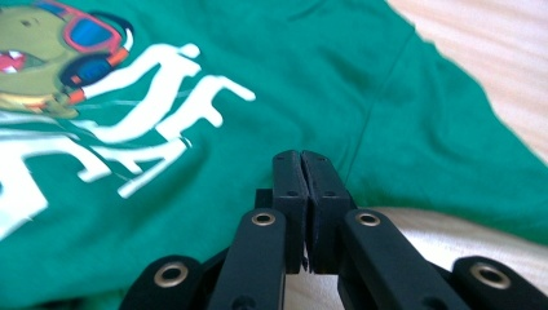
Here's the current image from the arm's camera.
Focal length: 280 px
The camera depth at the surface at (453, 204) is 11 cm.
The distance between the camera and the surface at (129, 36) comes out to 17 cm.
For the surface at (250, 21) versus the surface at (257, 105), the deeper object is the surface at (250, 21).
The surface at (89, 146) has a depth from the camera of 12 cm.
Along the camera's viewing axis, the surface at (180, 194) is 11 cm out.
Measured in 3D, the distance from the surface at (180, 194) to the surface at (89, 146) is 5 cm.
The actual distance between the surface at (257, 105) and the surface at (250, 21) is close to 7 cm.
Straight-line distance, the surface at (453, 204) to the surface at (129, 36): 19 cm.
